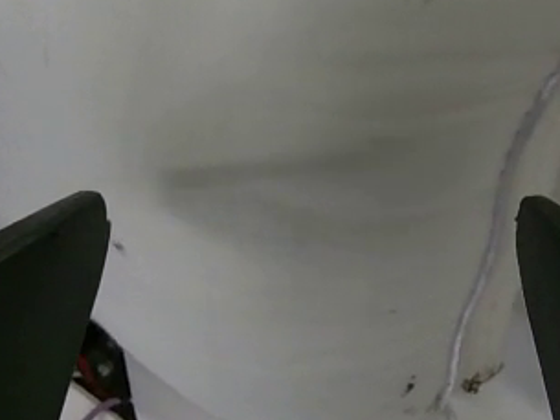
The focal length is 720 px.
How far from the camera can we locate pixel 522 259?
144mm

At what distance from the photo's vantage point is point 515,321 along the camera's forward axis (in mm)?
312

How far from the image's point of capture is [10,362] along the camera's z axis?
4.44 inches

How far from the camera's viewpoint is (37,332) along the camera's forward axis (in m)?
0.122

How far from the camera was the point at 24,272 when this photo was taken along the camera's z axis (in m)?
0.115

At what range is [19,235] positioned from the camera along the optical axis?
0.388ft

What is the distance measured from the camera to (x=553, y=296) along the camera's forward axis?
12.2cm

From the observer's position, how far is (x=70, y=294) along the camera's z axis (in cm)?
13.5

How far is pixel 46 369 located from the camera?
0.126 metres
